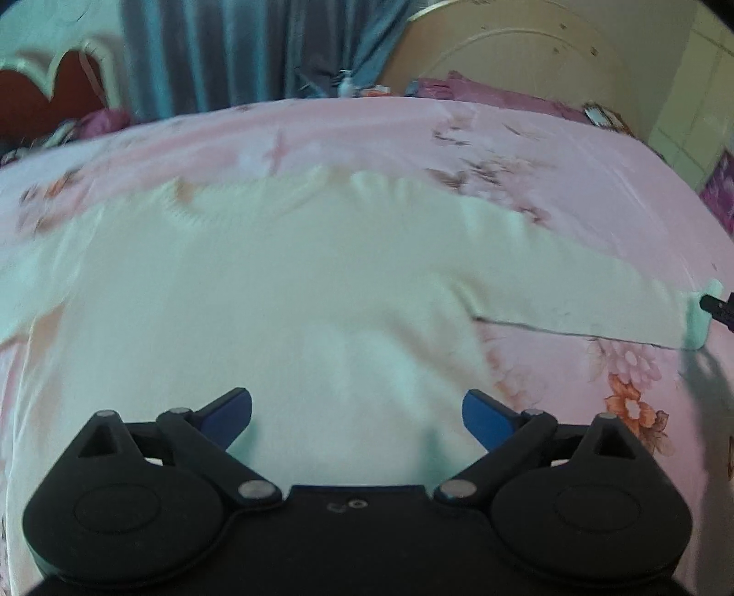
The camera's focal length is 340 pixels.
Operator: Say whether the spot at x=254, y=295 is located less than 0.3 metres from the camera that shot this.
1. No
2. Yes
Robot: 2
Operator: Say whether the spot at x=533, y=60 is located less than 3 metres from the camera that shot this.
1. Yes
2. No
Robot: 1
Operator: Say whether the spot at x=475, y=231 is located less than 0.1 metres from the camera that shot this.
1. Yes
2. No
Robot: 2
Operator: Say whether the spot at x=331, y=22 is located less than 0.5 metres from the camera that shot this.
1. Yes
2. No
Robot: 2
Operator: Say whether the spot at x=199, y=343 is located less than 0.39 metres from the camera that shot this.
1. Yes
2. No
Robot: 1
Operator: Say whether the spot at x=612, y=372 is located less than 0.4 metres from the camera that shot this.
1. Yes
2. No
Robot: 1
